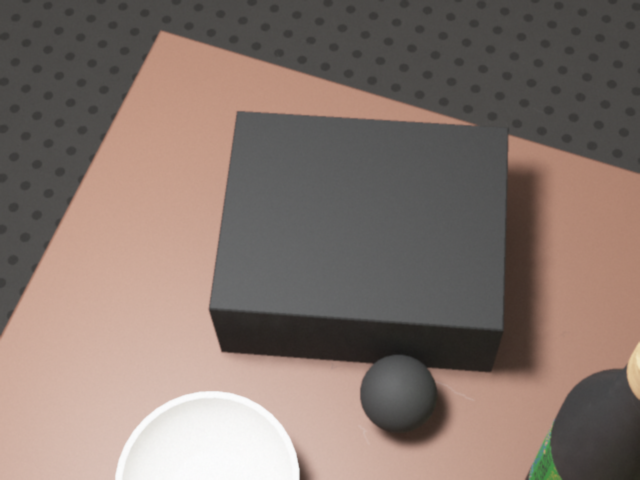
Input: what is distance of the ball at [398, 394] to the camera
Answer in metres. Digits only.
Output: 0.629
Input: How far into the scene is the box at [363, 241], counting from the camera, in metres? Digits only.
Output: 0.641
Input: Depth reading at the spot at pixel [200, 131], in metres? Digits only.
Output: 0.753
Input: What depth does the camera see the spot at pixel [637, 305] at, in metres? Digits only.
Output: 0.691
Input: what is distance between the ball at [398, 394] and the box at [363, 241]
Answer in metres. Digits only.
Output: 0.085
Input: Say the depth of the spot at pixel [229, 211]. Answer in metres. Digits only.
Output: 0.651
Input: Along the viewing direction, how far away is the spot at pixel [240, 2], in metres? Digits only.
Output: 1.543
